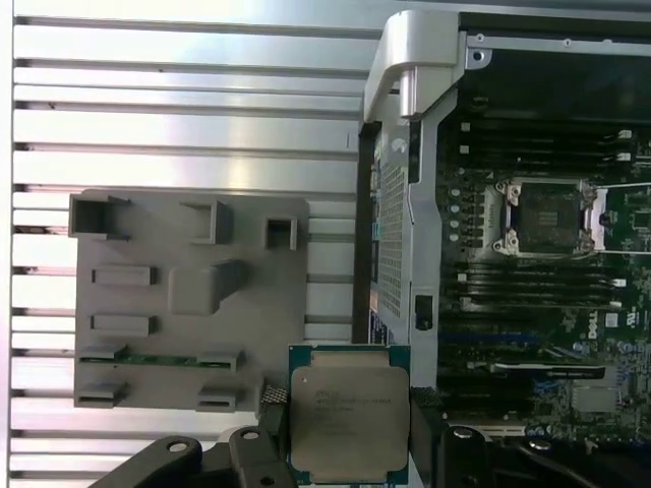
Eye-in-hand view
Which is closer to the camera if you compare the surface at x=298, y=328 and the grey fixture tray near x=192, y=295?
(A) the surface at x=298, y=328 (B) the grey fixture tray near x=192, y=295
B
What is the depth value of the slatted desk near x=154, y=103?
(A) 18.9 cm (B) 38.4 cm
B
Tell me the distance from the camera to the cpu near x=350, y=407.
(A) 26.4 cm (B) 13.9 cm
B
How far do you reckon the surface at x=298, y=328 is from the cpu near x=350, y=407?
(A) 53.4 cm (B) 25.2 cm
B
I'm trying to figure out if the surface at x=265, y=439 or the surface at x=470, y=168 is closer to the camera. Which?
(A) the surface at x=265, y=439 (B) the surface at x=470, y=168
A
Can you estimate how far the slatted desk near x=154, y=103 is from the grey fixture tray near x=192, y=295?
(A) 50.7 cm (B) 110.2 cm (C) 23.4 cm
C
